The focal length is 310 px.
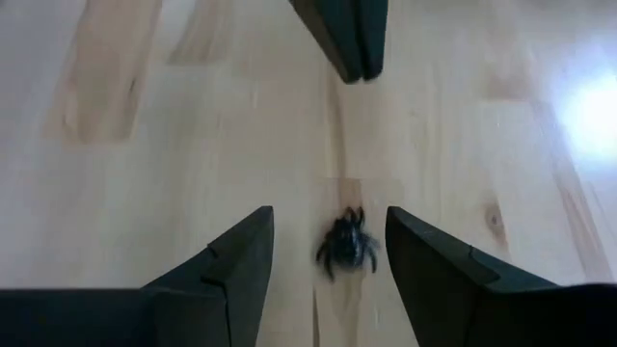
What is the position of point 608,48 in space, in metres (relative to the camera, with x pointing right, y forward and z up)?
(0.183, 0.186, 0.074)

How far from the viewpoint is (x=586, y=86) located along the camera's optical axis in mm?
175

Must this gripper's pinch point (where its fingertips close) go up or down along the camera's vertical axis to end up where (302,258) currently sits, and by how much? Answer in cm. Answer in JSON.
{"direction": "down", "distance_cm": 1.8}

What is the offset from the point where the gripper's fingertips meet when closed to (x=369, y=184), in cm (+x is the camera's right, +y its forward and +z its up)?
(2.0, 3.6, 1.2)

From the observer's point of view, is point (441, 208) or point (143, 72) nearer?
point (441, 208)

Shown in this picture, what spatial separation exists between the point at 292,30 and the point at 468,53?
0.336 feet

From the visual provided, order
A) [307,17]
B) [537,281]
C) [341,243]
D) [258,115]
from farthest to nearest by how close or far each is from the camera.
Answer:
[258,115]
[341,243]
[307,17]
[537,281]

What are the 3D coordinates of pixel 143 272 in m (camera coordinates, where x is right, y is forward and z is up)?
(-0.065, 0.126, -0.041)

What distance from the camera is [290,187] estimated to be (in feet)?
0.469

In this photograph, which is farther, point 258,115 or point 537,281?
point 258,115

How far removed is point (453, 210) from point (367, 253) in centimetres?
4.6

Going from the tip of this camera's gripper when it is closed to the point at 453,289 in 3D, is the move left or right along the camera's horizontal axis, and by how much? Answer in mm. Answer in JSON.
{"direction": "right", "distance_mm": 22}

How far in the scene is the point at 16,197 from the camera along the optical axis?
13.5cm

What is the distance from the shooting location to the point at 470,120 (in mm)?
162

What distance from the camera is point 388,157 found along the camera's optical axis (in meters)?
0.151

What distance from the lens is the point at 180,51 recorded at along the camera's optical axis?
0.556 feet

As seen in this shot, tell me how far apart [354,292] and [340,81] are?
4.14 inches

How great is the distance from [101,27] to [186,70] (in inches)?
2.30

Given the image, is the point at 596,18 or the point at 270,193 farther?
the point at 596,18

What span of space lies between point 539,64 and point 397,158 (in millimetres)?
111

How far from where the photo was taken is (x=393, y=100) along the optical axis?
16.4 centimetres

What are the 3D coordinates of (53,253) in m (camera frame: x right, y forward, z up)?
(-0.103, 0.127, -0.034)

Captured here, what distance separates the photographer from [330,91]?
0.164 m

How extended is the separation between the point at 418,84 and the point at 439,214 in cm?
7.2

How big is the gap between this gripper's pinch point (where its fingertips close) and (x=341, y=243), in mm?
28

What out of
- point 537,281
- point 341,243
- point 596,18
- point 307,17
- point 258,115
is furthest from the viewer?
point 596,18

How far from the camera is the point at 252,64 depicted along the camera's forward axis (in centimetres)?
16.8
